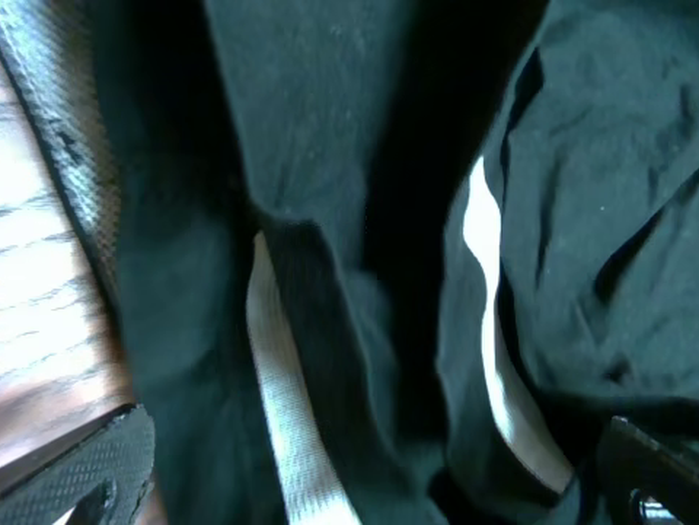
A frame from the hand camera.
I'd like the distance from the camera to the surface at x=511, y=254. Answer in a sentence.
It's about 12.7 centimeters away.
Length of the straight line joining the surface at x=511, y=254 and the surface at x=670, y=362? Answer in a sentence.
That's roughly 7.9 centimeters.
Relative to the camera, is the surface at x=506, y=187 farther off than the surface at x=670, y=362? Answer yes or no.
no
What's the range from the camera to the surface at x=31, y=346? Tell me briefly.
About 10.9 centimeters from the camera.
What's the depth of the surface at x=238, y=422 in this frame? Tell me briefly.
Roughly 11.1 centimeters from the viewpoint.
Find the distance between the surface at x=99, y=187 and the camera. Answer in a sentence.
It's 11.5 centimeters away.
What distance is there between the surface at x=31, y=346 and the surface at x=506, y=187? Answer in a sentence.
They're about 12.3 centimeters apart.
Would you say the surface at x=605, y=444 sits under 6 centimeters away from the camera? Answer yes or no.
no
